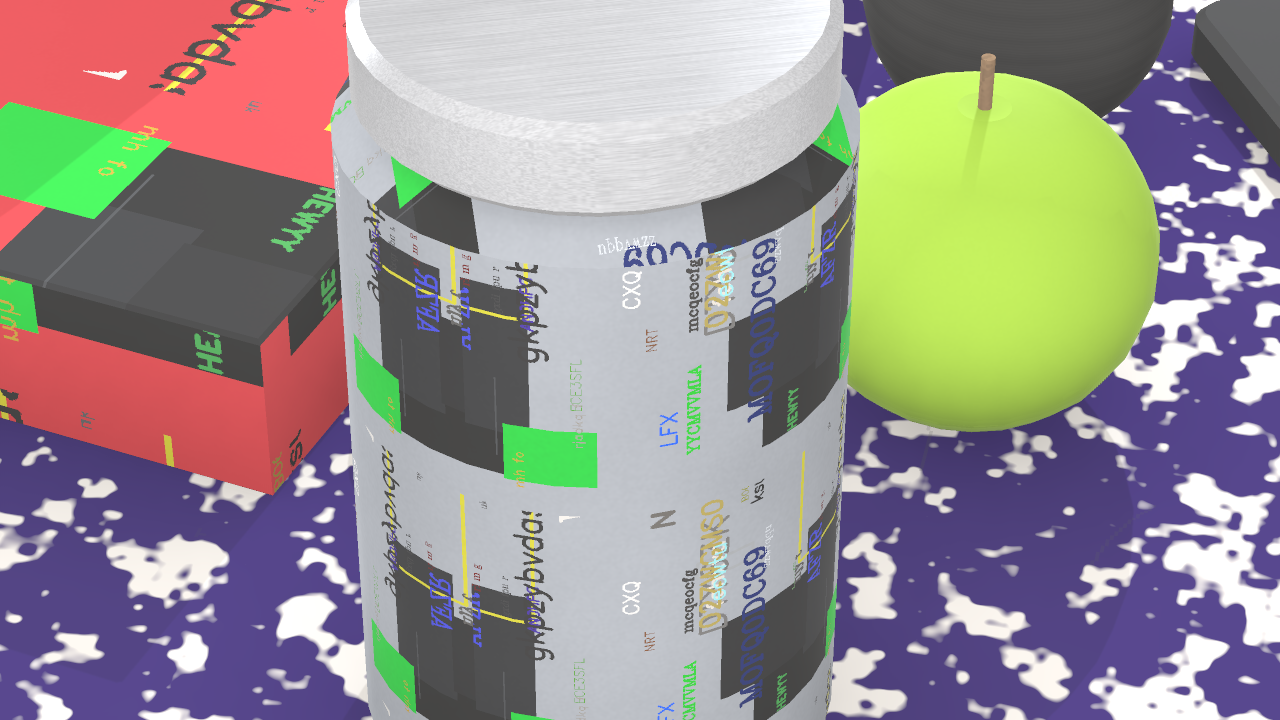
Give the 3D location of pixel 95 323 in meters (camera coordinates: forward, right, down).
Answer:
(0.566, -0.096, -0.006)

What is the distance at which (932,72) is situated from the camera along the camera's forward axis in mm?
639

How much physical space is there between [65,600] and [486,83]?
0.16 m

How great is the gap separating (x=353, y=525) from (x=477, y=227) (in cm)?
14.3

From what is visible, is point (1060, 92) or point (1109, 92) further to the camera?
point (1109, 92)

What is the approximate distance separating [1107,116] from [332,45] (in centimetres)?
16.6

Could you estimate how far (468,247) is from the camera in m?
0.43

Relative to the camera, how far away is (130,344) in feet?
1.86

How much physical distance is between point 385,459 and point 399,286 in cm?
3.5

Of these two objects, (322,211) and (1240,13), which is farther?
(1240,13)

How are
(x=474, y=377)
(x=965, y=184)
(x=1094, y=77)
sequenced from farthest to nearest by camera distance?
(x=1094, y=77)
(x=965, y=184)
(x=474, y=377)

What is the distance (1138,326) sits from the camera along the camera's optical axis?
0.57 m

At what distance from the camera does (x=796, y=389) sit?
46.1 cm

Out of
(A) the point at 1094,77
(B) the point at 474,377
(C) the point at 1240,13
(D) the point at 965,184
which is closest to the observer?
(B) the point at 474,377

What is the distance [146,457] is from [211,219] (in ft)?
0.15

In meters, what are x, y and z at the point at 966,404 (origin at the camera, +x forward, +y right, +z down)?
(0.564, 0.057, 0.008)

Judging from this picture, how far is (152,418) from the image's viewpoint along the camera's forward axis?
0.57 m

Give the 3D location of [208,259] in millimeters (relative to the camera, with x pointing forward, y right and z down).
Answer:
(572, -77, -18)

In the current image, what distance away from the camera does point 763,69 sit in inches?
17.12

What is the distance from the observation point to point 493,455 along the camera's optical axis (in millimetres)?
455

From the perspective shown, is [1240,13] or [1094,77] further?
[1240,13]

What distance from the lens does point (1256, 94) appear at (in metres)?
0.66

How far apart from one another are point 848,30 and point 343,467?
0.18 meters
